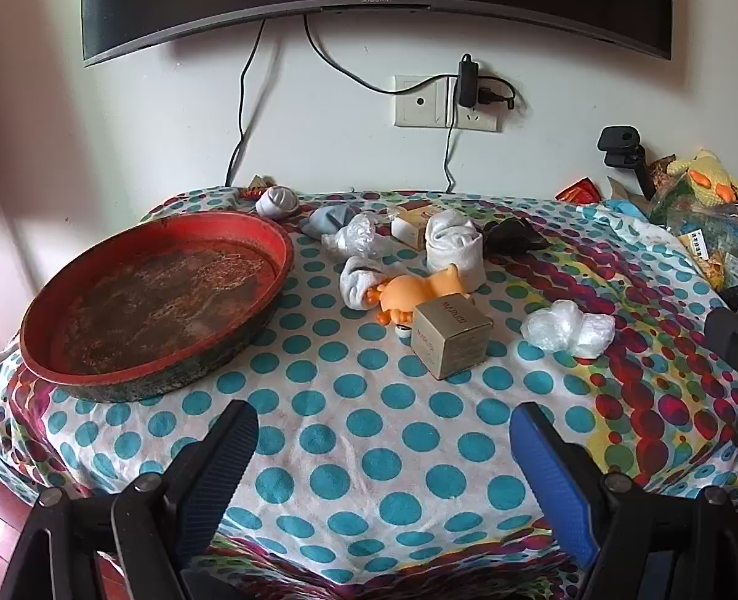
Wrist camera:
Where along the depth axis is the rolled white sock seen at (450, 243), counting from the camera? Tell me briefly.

13.9 inches.

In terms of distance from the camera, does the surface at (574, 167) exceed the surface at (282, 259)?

yes

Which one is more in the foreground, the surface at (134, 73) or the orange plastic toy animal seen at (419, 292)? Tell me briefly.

Going with the orange plastic toy animal seen at (419, 292).

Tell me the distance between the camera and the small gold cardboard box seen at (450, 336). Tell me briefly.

About 10.2 inches.

